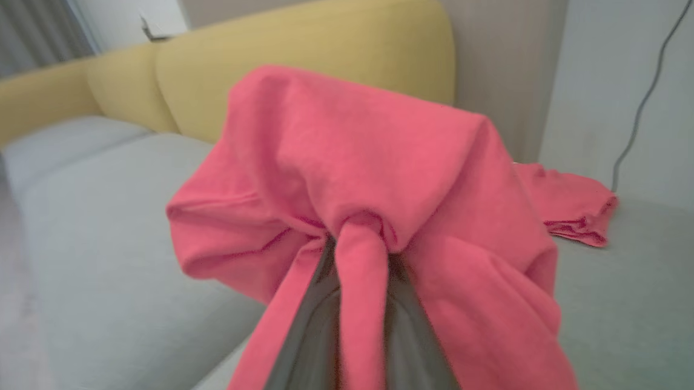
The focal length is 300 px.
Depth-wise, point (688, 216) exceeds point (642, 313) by 9.9 centimeters.
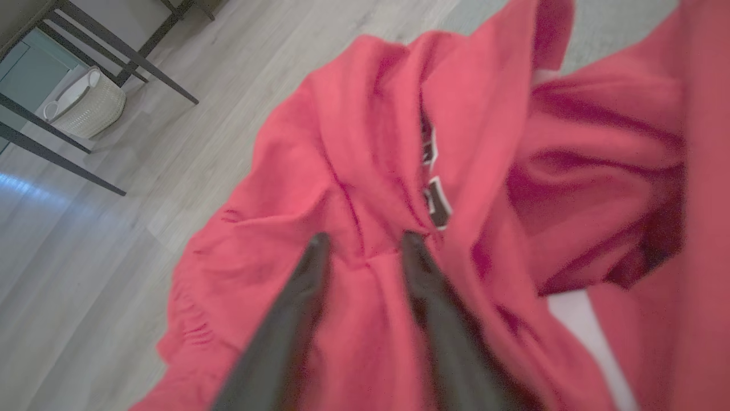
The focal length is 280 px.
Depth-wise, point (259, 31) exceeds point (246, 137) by 27.1 centimeters.
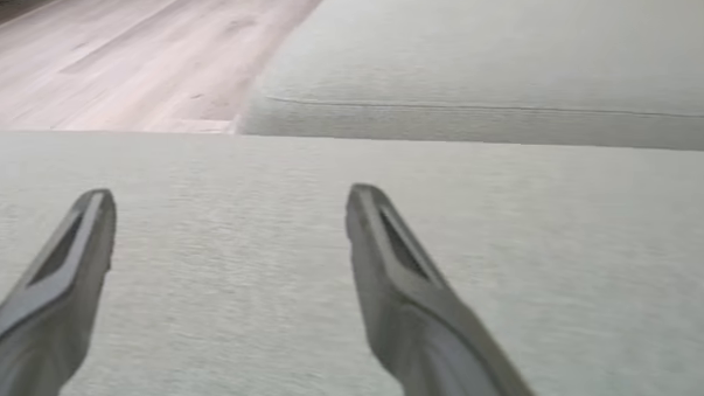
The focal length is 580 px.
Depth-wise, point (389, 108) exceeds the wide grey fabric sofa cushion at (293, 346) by 33.2 centimeters.
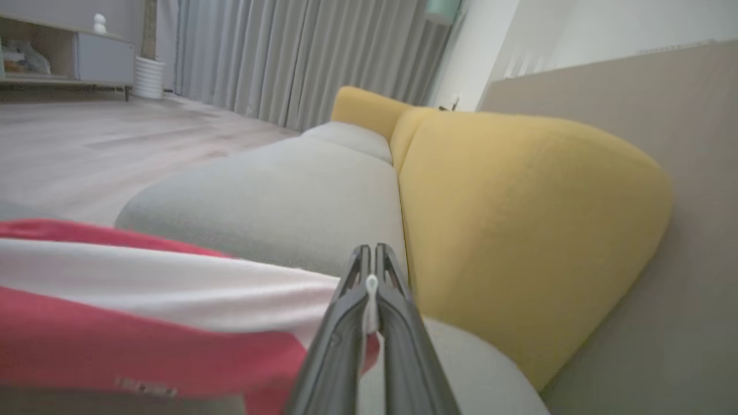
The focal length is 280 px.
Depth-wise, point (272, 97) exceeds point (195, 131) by 110.7 centimeters.
